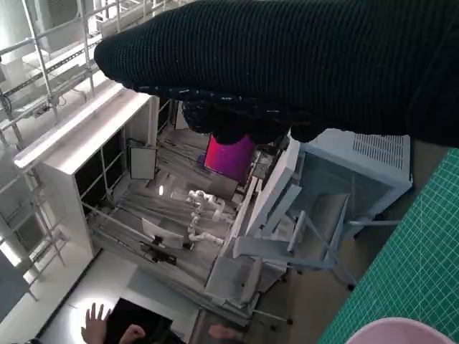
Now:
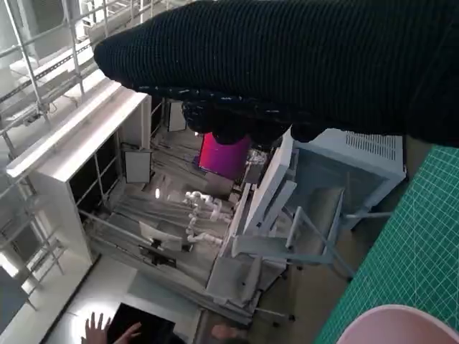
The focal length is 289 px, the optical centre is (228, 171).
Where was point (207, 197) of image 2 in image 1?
[210, 197]
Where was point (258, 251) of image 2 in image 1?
[259, 253]
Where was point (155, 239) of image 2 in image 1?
[156, 236]
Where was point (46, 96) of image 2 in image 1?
[56, 89]
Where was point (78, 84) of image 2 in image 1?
[88, 79]
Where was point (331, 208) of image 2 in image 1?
[335, 214]
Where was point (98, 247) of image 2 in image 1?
[100, 241]
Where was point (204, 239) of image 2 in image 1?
[205, 238]
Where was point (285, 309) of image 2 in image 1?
[283, 312]
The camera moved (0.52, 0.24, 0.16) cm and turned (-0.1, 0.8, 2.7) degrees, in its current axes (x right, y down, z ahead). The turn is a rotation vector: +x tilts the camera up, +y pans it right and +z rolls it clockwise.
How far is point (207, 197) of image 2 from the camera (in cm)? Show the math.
Same point in image 1: (210, 197)
Lens distortion: small
Without the rotation = (210, 197) rotated by (0.1, -0.8, -2.7) degrees = (207, 197)
Disparity in x = 207 − 207 = 0 px, too small to triangulate
Depth by eye ≈ 367.4 cm
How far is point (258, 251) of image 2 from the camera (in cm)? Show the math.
Same point in image 1: (259, 253)
Lens distortion: small
Without the rotation = (259, 253) rotated by (0.1, -0.8, -2.7) degrees = (259, 251)
Disparity in x = 259 − 258 = 1 px, too small to triangulate
Depth by eye ≈ 145.1 cm
